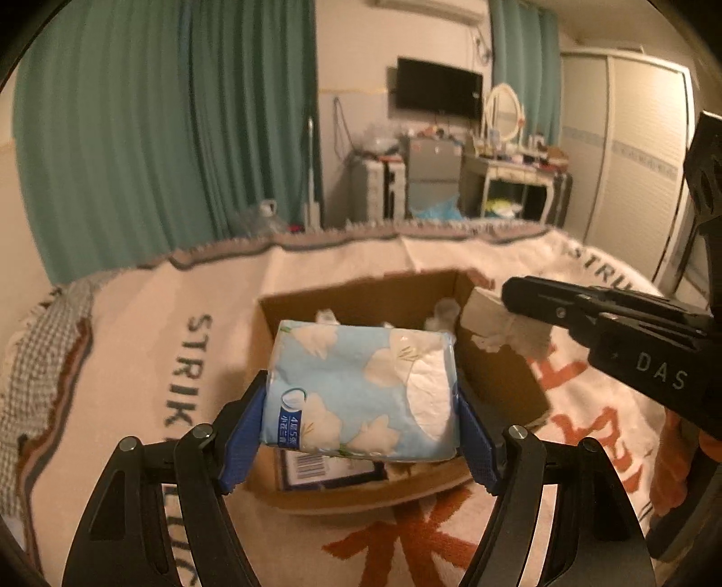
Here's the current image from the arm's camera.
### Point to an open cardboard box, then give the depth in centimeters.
[361, 298], 27.7 cm

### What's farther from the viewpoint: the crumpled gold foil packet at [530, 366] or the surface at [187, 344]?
This image doesn't seem to have a crumpled gold foil packet in it.

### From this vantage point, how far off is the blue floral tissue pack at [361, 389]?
Roughly 9.4 cm.

